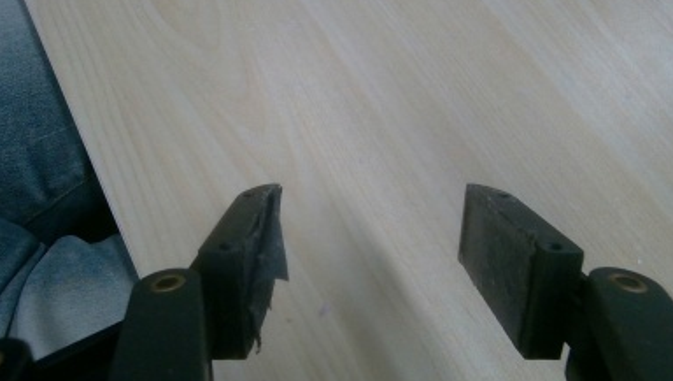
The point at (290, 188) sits 15.1 cm from the camera.
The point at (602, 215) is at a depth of 15.7 cm.
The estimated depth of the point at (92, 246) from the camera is 19.4 cm.
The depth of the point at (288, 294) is 13.9 cm.
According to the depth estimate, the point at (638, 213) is 15.8 cm from the camera.
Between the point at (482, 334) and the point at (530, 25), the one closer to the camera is the point at (482, 334).
